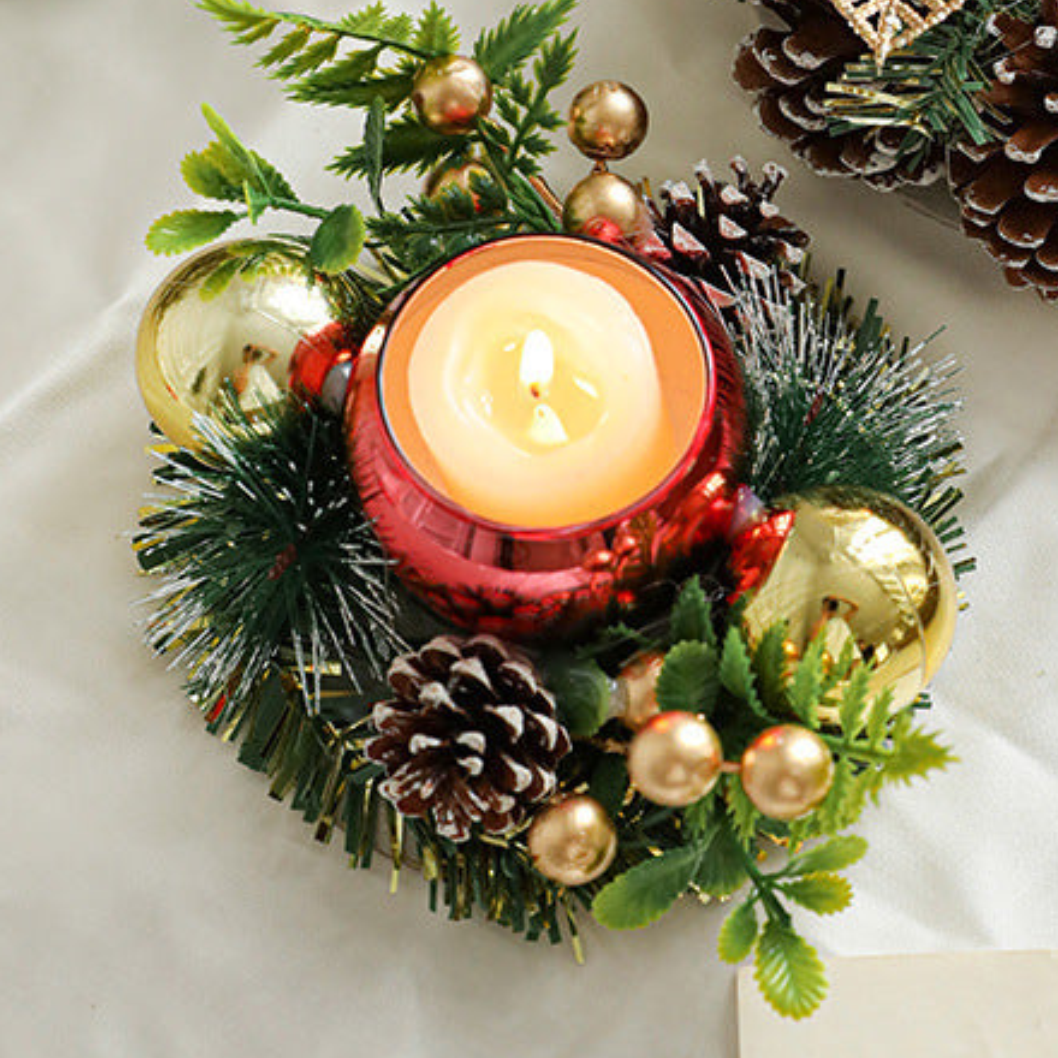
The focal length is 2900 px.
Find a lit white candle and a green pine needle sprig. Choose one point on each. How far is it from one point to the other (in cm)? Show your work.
Lit white candle: at (537, 393), depth ≈ 41.9 cm
Green pine needle sprig: at (265, 563), depth ≈ 42.8 cm
Gap in the image plane ≈ 4.9 cm
Depth gap = 42.8 − 41.9 = 0.9 cm
Straight-line distance = √(gap in the image plane² + depth gap²) = √(4.9² + 0.9²) = 5.0 cm
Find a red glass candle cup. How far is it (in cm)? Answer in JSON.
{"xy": [556, 556], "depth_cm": 41.7}
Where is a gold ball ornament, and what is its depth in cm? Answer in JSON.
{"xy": [862, 587], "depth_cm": 42.4}
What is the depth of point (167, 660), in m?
0.470
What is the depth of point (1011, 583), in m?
0.483
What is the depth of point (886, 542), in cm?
42.9
